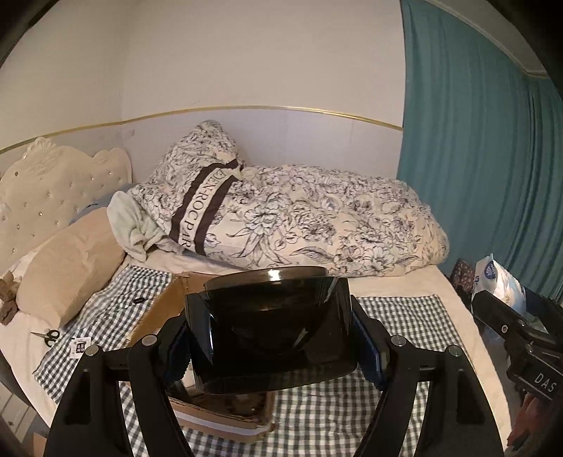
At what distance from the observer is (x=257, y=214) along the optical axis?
2.171ft

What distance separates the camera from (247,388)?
73 mm

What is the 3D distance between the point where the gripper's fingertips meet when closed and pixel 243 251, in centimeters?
50.9

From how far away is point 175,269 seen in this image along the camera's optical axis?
0.684 metres

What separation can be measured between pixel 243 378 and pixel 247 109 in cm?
138.6

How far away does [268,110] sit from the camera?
1138mm

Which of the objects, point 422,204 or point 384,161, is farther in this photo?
point 384,161

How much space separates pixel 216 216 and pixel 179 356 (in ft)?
1.965

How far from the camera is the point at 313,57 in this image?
933mm

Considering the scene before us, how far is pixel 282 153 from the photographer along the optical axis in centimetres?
124.6

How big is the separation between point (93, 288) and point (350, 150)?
1.398 metres

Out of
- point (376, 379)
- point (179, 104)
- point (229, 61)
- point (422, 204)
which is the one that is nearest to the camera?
point (376, 379)

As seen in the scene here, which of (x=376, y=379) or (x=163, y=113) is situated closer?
(x=376, y=379)

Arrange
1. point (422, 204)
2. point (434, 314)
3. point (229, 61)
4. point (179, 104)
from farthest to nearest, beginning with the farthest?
1. point (179, 104)
2. point (229, 61)
3. point (422, 204)
4. point (434, 314)

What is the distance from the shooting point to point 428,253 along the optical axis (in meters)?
0.676

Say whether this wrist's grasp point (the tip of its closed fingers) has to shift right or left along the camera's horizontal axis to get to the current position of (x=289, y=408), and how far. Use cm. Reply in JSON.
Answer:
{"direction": "right", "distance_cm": 3.1}

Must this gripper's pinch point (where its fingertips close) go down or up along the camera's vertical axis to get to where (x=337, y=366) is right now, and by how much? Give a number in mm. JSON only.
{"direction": "down", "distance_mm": 17}

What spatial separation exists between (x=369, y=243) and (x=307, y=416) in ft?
1.802

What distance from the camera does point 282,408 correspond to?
0.310 meters

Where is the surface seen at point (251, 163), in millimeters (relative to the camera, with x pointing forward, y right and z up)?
(1301, -137, 488)

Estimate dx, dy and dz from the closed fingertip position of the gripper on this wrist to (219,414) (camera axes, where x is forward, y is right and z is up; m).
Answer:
(0.053, -0.061, -0.163)

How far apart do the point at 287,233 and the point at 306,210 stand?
0.116m

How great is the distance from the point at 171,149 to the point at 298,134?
72.7 centimetres

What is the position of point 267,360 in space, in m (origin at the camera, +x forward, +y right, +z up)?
(0.073, -0.002, -0.045)

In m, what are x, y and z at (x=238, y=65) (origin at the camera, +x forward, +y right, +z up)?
(1.022, -0.217, 1.108)

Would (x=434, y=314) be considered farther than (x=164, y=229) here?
No

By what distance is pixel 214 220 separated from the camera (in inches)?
25.13
